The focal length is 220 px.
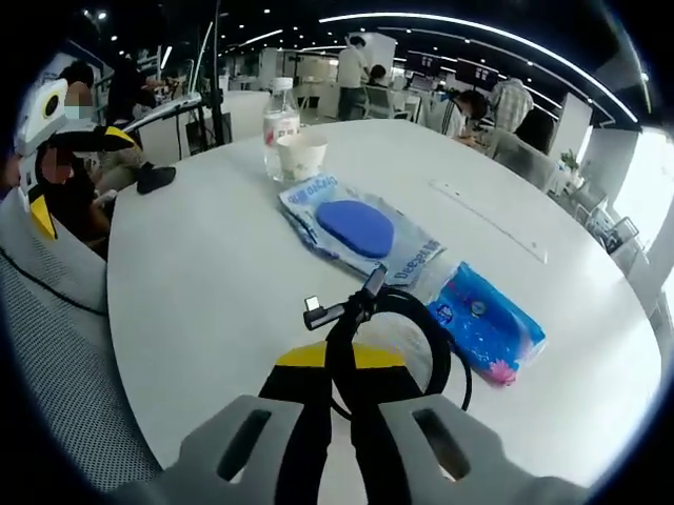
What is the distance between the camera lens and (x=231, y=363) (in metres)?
0.148

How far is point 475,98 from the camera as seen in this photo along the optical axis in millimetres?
1166

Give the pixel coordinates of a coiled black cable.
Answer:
(392,339)

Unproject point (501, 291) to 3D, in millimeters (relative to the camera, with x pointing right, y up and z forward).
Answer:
(209, -57, 229)

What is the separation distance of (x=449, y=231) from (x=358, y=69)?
11.149 feet

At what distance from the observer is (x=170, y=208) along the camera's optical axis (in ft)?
0.925

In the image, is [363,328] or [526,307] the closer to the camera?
[363,328]

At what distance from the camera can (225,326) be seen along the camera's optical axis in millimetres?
171

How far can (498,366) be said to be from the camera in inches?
5.83

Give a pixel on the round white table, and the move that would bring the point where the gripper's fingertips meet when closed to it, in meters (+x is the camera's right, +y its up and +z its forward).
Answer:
(201, 284), offset (-0.155, 0.018, 0.070)

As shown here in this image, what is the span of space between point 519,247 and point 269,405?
426mm

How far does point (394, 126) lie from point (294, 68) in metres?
5.381

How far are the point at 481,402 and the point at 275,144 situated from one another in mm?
409

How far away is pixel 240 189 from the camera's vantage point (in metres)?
0.332

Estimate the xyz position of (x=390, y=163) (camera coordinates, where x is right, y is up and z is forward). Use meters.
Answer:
(0.112, 0.189, 0.464)

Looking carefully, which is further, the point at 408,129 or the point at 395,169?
the point at 408,129

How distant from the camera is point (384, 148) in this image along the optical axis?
1.774 ft

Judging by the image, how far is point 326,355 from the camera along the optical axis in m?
0.097

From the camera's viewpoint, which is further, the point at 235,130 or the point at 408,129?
the point at 235,130
